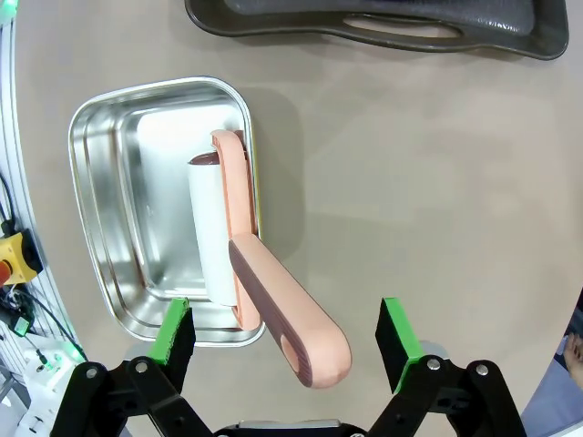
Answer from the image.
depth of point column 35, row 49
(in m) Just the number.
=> 0.21
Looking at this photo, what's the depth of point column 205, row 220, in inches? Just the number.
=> 8
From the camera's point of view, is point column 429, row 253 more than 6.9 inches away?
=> Yes
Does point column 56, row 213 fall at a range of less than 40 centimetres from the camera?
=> Yes
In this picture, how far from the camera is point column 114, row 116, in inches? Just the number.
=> 8
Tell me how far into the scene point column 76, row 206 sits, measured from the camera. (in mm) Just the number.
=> 258
